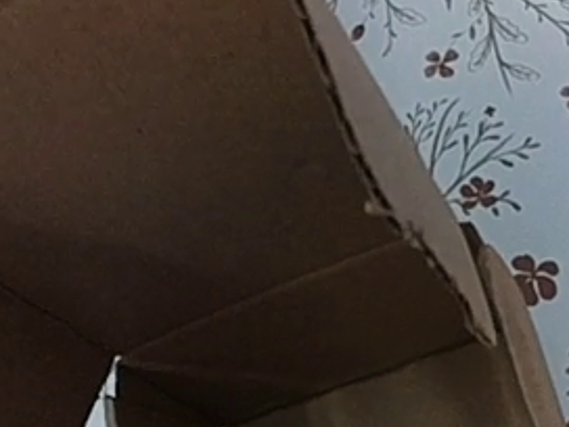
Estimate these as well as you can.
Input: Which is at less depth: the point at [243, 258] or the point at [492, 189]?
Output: Pretty sure it's the point at [243, 258].
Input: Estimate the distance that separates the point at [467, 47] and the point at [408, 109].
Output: Approximately 1.3 in.
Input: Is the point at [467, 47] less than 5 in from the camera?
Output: No.
